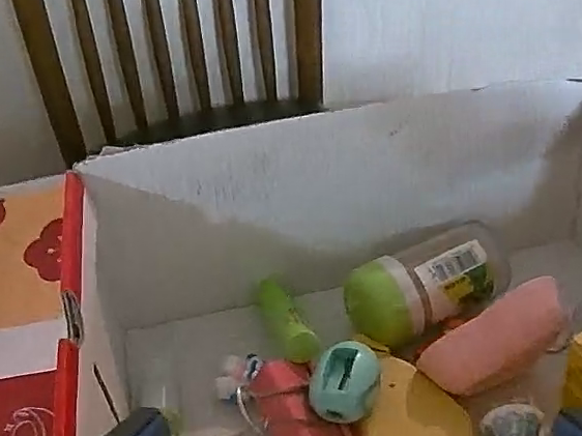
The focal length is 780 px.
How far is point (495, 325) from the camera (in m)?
0.34
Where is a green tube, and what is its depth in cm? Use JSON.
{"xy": [286, 318], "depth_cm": 37.1}
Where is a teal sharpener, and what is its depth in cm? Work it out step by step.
Pixel: (346, 380)
Endpoints: (331, 422), (360, 343)
Size in pixels = √((360 - 331)² + (422 - 343)²) = 84 px
Real size ≈ 3.7 cm
Distance = focal length · real size / size in pixels = 780 · 3.7 / 84 = 34.4 cm
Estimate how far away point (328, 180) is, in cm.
40.0
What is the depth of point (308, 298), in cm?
43.2
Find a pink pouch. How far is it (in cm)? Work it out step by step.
Pixel: (491, 339)
Endpoints: (437, 384), (561, 300)
Size in pixels = √((561 - 437)² + (384 - 300)²) = 150 px
Real size ≈ 6.7 cm
Distance = focal length · real size / size in pixels = 780 · 6.7 / 150 = 34.8 cm
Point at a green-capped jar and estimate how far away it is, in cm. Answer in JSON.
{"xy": [424, 282], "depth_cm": 37.4}
